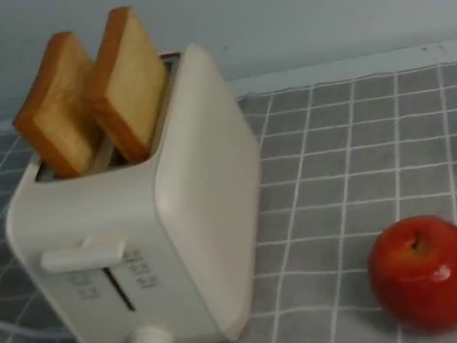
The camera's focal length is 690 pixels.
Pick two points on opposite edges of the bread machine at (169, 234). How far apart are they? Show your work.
Physical size ≈ 16.8 cm
Endpoints: (103, 145), (240, 331)
Size in the image = √((240 - 103)² + (331 - 145)²) = 231 px
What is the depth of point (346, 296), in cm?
54.1
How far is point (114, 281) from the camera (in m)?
0.467
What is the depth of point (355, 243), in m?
0.583
